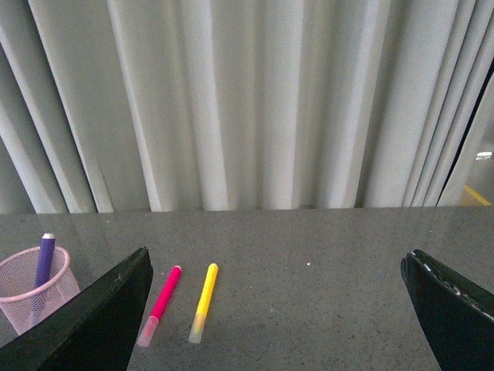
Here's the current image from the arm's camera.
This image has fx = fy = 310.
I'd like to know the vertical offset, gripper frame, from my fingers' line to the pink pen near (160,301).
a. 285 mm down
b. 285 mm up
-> a.
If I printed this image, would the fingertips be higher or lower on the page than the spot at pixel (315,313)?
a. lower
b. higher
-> b.
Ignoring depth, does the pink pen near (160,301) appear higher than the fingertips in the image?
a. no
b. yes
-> a.
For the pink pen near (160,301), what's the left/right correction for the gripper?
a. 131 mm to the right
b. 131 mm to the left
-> b.
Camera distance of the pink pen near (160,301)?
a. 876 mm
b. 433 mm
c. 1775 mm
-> b.
